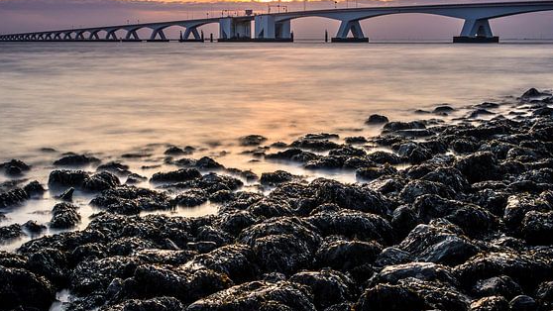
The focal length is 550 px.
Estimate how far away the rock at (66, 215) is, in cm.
512.1
